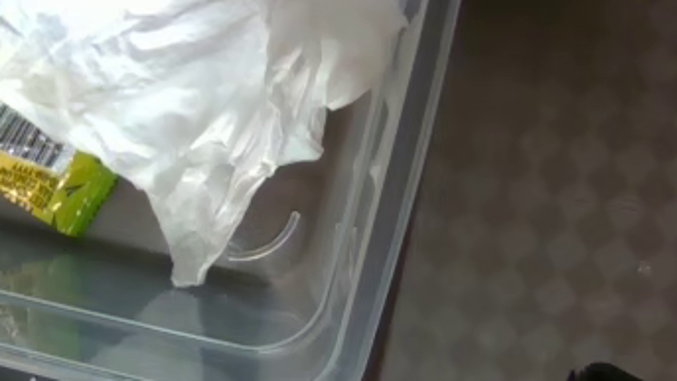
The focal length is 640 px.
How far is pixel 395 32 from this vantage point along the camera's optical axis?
0.150 meters

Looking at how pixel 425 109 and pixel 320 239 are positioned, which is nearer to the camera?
pixel 425 109

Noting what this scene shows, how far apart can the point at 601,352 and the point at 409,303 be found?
0.232 feet

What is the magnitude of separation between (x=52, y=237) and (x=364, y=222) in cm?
13.3

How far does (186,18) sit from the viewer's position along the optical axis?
208mm

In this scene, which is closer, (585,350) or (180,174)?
(180,174)

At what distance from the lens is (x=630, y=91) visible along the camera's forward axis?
0.238 metres

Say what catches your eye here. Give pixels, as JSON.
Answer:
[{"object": "clear tub", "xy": [419, 115]}]

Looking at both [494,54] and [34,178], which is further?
[494,54]

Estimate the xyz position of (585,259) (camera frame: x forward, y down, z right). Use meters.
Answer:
(0.240, 0.024, 0.087)

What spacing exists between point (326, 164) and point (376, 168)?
88 mm

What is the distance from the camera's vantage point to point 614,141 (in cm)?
23.9

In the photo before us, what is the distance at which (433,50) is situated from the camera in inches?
5.46

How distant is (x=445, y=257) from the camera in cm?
23.7

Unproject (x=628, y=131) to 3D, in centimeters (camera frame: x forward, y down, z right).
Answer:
(23.9, -2.1, 10.1)

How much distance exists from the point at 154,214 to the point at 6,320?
8.1 centimetres

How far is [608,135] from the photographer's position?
0.782 feet

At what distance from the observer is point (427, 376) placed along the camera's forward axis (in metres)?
0.239
